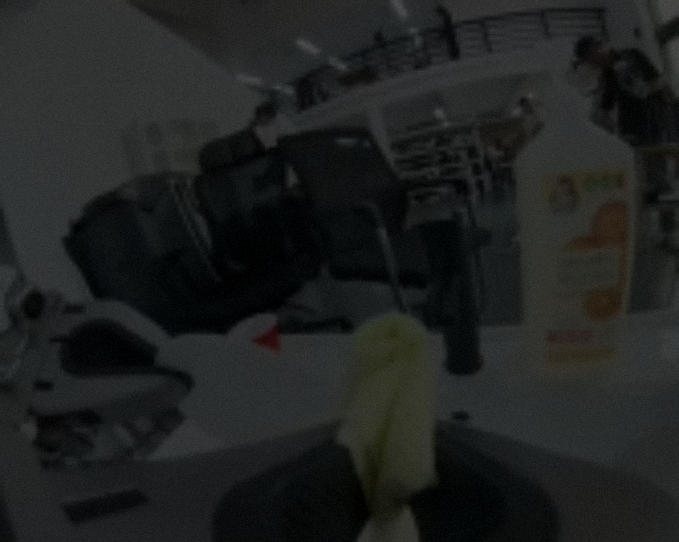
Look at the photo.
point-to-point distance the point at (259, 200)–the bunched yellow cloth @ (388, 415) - 137.1 cm
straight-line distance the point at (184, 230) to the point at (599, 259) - 148.7 cm
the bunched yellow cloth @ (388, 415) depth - 8.1 cm
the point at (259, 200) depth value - 132.8 cm
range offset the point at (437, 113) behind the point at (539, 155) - 483.5 cm
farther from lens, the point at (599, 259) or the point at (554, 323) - The point at (554, 323)
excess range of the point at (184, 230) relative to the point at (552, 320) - 108.4 cm
